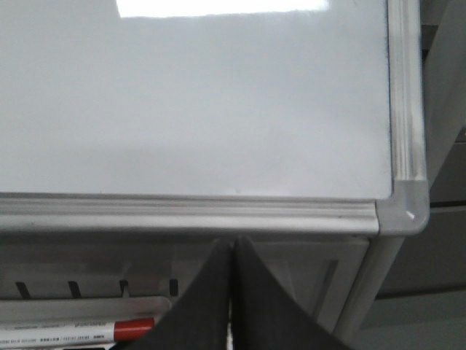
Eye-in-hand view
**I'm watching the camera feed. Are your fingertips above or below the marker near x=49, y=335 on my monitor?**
Above

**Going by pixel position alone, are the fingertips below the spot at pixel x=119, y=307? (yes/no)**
No

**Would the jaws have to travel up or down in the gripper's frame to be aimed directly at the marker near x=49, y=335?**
Down

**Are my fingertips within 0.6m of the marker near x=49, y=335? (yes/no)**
Yes

